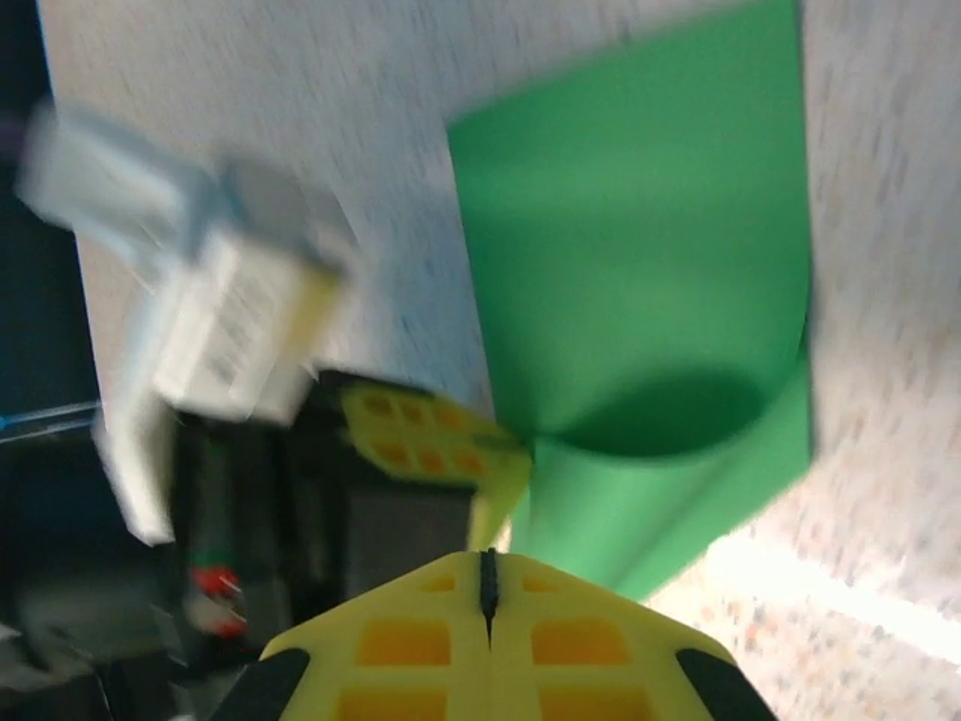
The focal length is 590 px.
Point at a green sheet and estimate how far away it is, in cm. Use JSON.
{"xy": [632, 188], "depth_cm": 15.0}
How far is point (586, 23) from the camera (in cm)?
15.1
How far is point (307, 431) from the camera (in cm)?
15.0
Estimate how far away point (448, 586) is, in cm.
7.9
